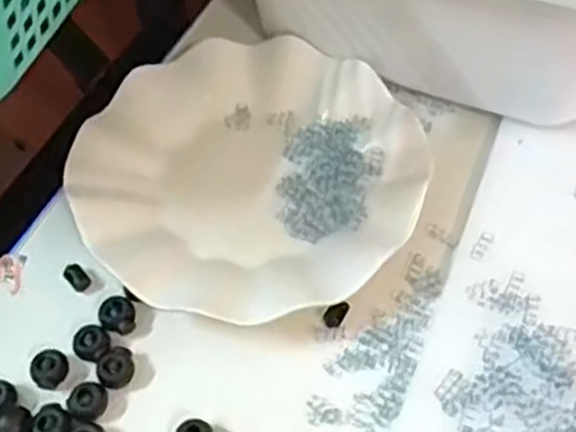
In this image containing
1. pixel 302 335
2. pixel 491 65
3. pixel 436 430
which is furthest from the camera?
pixel 491 65

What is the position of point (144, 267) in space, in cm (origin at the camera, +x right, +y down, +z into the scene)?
(-7.1, 2.6, 38.5)

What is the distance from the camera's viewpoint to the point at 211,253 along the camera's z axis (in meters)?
0.40

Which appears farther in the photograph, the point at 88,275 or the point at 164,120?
the point at 164,120

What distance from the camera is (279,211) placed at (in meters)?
0.42

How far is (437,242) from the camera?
0.41 metres

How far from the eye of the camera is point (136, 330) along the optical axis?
1.288 feet

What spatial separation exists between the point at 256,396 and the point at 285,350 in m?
0.03

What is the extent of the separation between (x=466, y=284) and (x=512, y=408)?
0.215 feet

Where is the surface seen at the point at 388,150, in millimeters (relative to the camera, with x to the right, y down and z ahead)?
(55, -36, 424)

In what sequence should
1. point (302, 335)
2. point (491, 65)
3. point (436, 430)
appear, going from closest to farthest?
point (436, 430) → point (302, 335) → point (491, 65)

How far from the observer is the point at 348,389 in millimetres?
373

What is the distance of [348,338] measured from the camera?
387mm

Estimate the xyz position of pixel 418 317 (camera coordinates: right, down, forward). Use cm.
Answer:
(6.6, 5.2, 39.3)

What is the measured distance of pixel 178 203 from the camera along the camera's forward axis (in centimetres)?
42.5

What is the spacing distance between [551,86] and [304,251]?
0.16m

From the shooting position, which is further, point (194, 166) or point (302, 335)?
point (194, 166)

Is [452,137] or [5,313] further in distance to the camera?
[452,137]

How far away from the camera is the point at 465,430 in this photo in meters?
0.35

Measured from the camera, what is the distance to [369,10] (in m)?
0.43

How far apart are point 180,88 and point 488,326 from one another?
0.729 ft

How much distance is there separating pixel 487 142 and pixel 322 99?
0.10 meters

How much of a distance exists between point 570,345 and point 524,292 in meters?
0.03
